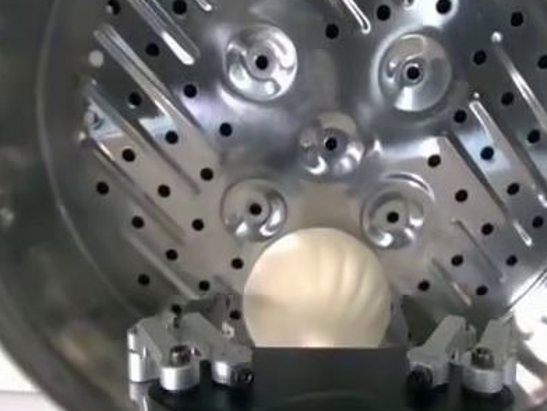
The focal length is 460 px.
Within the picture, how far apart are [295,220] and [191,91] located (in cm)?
8.2

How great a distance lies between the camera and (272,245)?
0.771ft

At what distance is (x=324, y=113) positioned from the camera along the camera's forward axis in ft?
0.72

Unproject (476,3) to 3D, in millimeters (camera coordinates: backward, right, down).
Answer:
(-201, 93, -92)

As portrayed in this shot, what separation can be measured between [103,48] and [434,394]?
0.650ft

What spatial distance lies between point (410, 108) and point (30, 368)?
20.0cm

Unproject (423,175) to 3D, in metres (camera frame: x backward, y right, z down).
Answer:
(-0.229, 0.077, -0.015)

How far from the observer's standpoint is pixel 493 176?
8.96 inches

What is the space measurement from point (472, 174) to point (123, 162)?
0.579 feet

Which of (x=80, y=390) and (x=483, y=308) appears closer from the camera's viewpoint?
(x=80, y=390)

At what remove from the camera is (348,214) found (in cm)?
23.8

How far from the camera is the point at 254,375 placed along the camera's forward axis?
5.86 inches

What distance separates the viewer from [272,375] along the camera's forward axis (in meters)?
0.15

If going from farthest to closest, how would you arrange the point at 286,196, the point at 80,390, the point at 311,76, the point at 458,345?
the point at 286,196, the point at 311,76, the point at 80,390, the point at 458,345

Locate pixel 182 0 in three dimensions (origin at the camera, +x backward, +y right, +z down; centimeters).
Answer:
(-20.5, -4.1, -9.2)

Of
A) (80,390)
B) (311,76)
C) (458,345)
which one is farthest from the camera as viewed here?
(311,76)

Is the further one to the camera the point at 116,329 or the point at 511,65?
the point at 116,329

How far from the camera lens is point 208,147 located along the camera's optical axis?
0.23m

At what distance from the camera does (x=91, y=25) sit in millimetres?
210

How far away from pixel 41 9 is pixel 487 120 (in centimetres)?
21.1

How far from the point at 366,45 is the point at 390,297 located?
0.13 m

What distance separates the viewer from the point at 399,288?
251mm

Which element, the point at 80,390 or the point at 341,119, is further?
the point at 341,119
